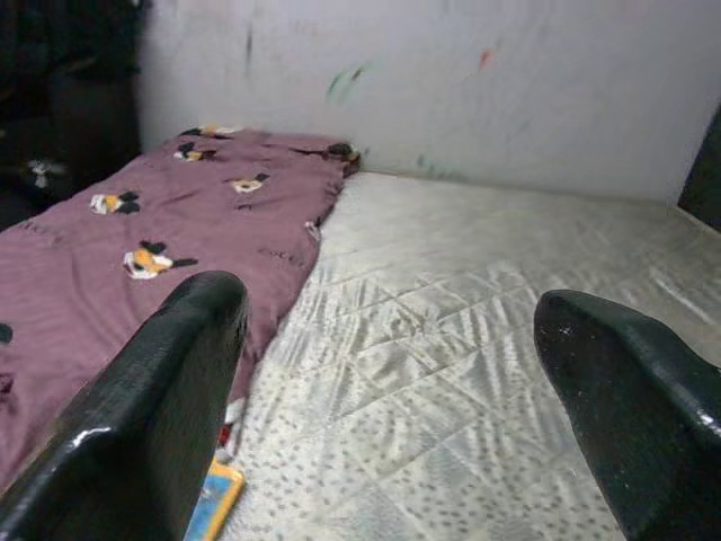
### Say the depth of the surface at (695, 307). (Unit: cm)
Around 91.8 cm.

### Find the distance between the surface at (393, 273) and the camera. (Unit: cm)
About 92.5 cm.

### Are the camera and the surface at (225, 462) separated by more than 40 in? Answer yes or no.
No

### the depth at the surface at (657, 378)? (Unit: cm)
It's roughly 6.4 cm from the lens.

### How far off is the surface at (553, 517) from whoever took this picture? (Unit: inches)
That's 18.9 in.

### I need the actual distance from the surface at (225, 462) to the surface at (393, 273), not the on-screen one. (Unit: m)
I'd say 0.511 m.

